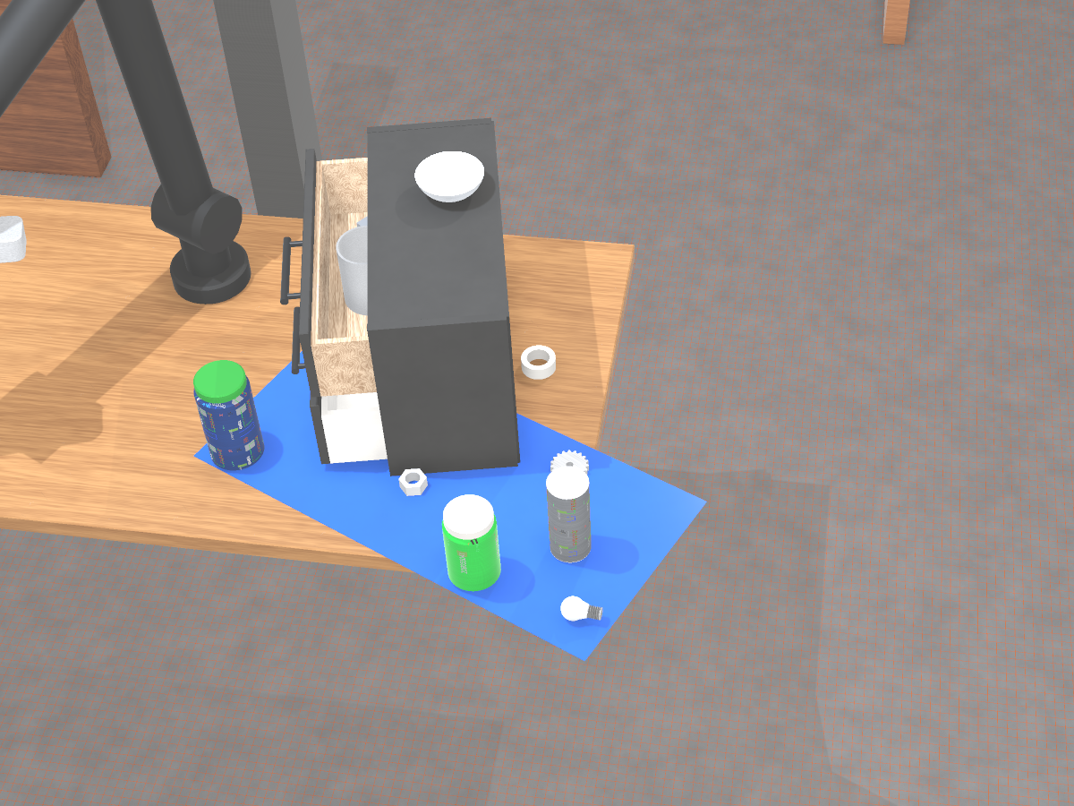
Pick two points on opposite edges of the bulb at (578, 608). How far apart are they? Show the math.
Actual span ≈ 5.2 cm
Edge pixels: (560, 608), (602, 608)
Span in the image = 602 − 560 = 42 px
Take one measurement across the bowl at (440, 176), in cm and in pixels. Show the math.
Actual span ≈ 8.8 cm
Edge pixels: (415, 176), (482, 176)
Span in the image = 482 − 415 = 67 px
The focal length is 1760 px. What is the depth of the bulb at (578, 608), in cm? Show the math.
Depth = focal length × actual span / span in the image = 1760 × 5.2 / 42 = 217.9 cm
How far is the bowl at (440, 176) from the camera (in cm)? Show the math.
Depth = focal length × actual span / span in the image = 1760 × 8.8 / 67 = 231.2 cm
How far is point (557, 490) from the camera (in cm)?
215.3
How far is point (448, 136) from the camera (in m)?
2.41
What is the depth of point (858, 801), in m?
2.88
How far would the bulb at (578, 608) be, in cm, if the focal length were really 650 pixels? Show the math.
Depth = focal length × actual span / span in the image = 650 × 5.2 / 42 = 80.5 cm
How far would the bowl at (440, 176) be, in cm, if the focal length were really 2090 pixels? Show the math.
Depth = focal length × actual span / span in the image = 2090 × 8.8 / 67 = 274.5 cm
